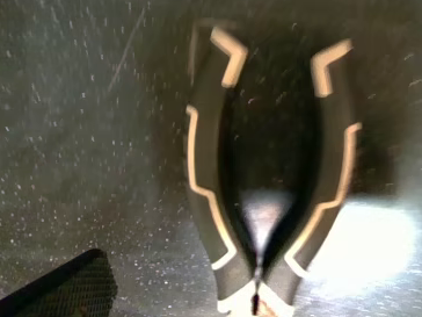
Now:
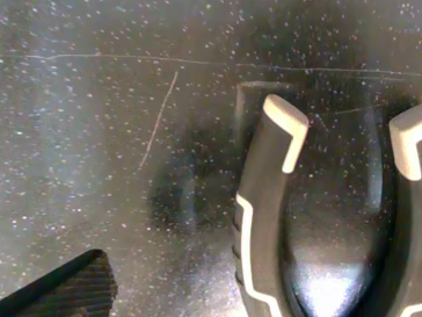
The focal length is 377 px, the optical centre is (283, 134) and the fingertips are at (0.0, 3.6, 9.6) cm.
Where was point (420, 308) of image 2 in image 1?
[330, 205]
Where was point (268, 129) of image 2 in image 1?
[213, 50]
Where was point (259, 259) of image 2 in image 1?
[201, 159]
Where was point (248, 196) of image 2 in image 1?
[195, 106]
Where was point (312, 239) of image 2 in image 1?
[252, 160]
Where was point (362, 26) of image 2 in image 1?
out of view
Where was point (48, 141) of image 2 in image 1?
[32, 61]
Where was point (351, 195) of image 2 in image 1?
[282, 120]
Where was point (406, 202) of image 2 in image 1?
[320, 118]
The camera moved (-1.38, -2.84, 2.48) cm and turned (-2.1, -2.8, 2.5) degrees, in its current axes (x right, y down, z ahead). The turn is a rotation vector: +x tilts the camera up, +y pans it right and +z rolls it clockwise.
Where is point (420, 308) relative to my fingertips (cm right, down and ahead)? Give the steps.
Match in image 1: (330, 205)
Lens distortion: small
With the camera's turn undone = (330, 205) rotated by (2.1, 2.8, -2.5) degrees = (351, 189)
Disparity in y = 189 - 308 = -119 px
Pixels from centre = 189 - 134 = 55 px
Depth = (focal length * move down - pixels from centre * move ahead) / disparity = (377 * (-2.84) - 55 * 2.48) / (-119) = (-1070.68 - 136.4) / (-119) = -1207.08 / (-119) = 10.1 cm
Right of the camera = (x - centre x) * depth / focal length = (420 - 283) * 10.1 / 377 = 3.7 cm
Down from the camera = (y - centre y) * depth / focal length = (308 - 134) * 10.1 / 377 = 4.7 cm
Offset = (right, down, depth) - fingertips = (3.7, 4.7, 10.1) - (0.0, 3.6, 9.6) = (3.7, 1.1, 0.5) cm
Between the fingers? maybe
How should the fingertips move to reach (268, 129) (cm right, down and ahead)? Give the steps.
Match in image 1: (213, 50)
Lens distortion: small
With the camera's turn undone = (213, 50) rotated by (2.1, 2.8, -2.5) degrees = (227, 39)
Disparity in y = 39 - 129 = -90 px
Pixels from centre = 39 - 134 = -95 px
Depth = (focal length * move down - pixels from centre * move ahead) / disparity = (377 * (-2.84) - (-95) * 2.48) / (-90) = (-1070.68 - (-235.6)) / (-90) = -835.08 / (-90) = 9.3 cm
Right of the camera = (x - centre x) * depth / focal length = (268 - 283) * 9.3 / 377 = -0.4 cm
Down from the camera = (y - centre y) * depth / focal length = (129 - 134) * 9.3 / 377 = -0.1 cm
Offset = (right, down, depth) - fingertips = (-0.4, -0.1, 9.3) - (0.0, 3.6, 9.6) = (-0.4, -3.7, -0.3) cm
Between the fingers? no
